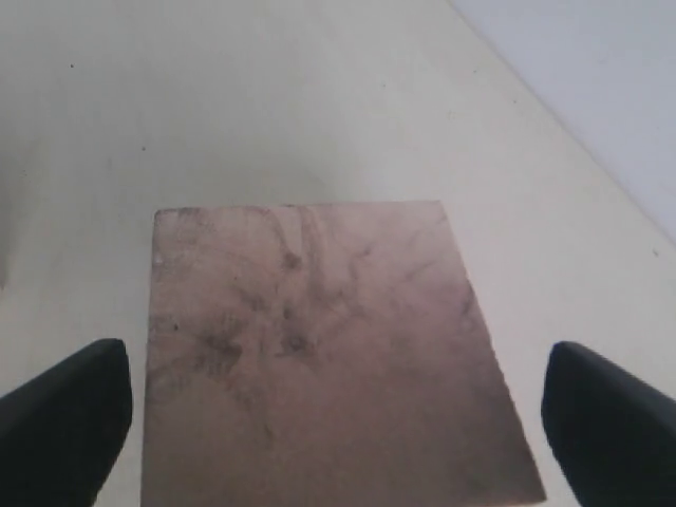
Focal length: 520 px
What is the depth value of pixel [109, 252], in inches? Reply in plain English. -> Relative to the camera, pixel [109, 252] sits at a depth of 8.3 inches.
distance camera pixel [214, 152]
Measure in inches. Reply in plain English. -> The distance from the camera to pixel [214, 152] is 9.7 inches.
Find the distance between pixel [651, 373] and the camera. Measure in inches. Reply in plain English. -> The camera depth at pixel [651, 373] is 8.5 inches.
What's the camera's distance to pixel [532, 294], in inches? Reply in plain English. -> The distance between the lens and pixel [532, 294] is 9.0 inches.
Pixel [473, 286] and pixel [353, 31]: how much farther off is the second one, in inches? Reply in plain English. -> Measured from the camera, pixel [353, 31] sits behind pixel [473, 286] by 3.4 inches.
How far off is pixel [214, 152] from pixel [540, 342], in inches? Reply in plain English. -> A string stretched from pixel [540, 342] to pixel [214, 152] would measure 6.6 inches.
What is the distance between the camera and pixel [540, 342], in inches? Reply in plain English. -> From the lens, pixel [540, 342] is about 8.5 inches away.
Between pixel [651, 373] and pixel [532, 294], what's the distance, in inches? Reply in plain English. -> The estimated distance from pixel [532, 294] to pixel [651, 373] is 2.1 inches.
